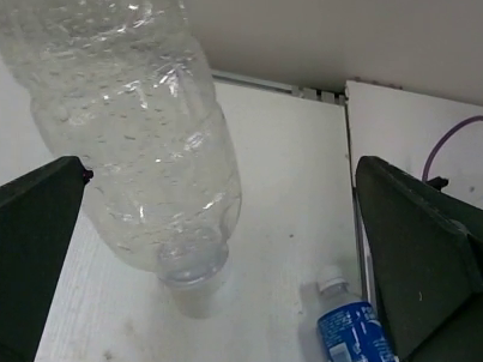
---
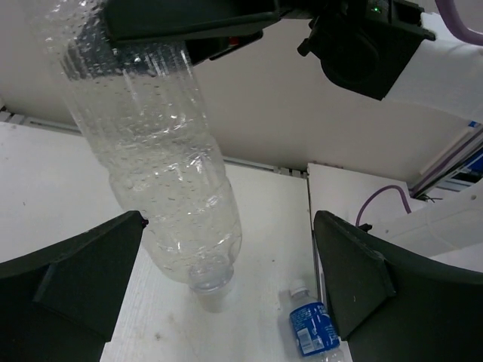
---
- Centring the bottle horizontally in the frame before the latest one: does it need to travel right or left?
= left
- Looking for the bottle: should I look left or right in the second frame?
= right
